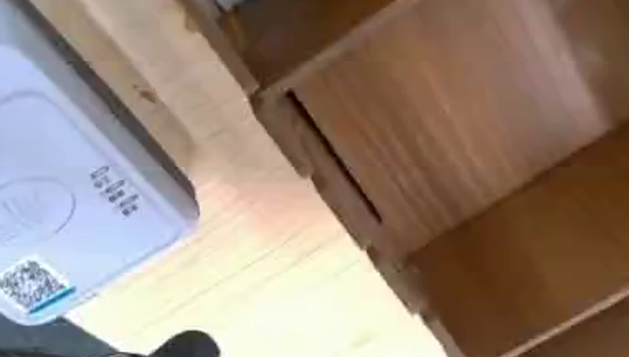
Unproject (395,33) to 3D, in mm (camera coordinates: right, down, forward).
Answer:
(24, -42, 215)

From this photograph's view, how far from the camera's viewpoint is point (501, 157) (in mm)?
236

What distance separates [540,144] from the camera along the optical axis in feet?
0.772

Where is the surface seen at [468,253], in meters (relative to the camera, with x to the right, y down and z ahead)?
(0.050, 0.025, 0.235)

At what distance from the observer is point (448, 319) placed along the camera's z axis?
223mm

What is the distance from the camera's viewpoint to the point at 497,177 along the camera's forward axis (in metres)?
0.239

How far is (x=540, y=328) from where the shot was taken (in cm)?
20.6

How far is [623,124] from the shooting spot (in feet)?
0.770

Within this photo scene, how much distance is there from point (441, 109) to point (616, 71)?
0.183 feet

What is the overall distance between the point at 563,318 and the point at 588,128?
2.60 inches

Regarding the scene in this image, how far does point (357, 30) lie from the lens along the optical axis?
170mm

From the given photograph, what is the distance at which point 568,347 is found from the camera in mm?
228

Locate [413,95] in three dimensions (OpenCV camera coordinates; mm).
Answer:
(30, -25, 224)

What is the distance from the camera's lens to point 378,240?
0.201 meters

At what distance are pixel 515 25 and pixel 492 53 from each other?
0.034 feet
